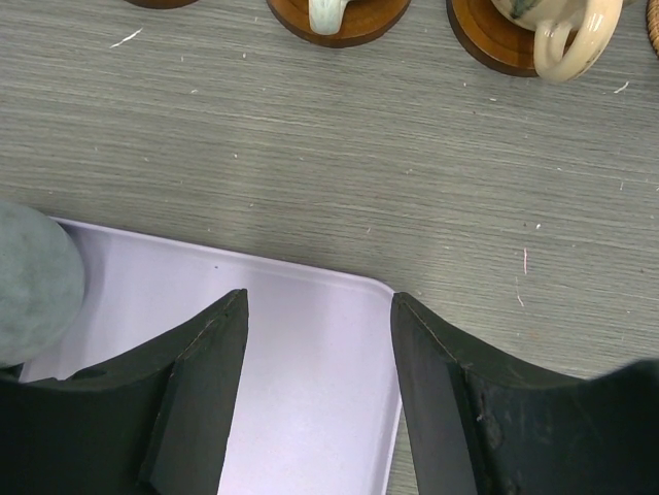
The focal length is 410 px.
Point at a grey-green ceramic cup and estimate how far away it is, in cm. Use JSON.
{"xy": [36, 273], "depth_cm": 19.0}
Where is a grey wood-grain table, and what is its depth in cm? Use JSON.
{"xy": [309, 156], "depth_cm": 27.2}
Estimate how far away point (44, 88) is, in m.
0.277
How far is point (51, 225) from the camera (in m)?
0.221
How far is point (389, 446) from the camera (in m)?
0.254
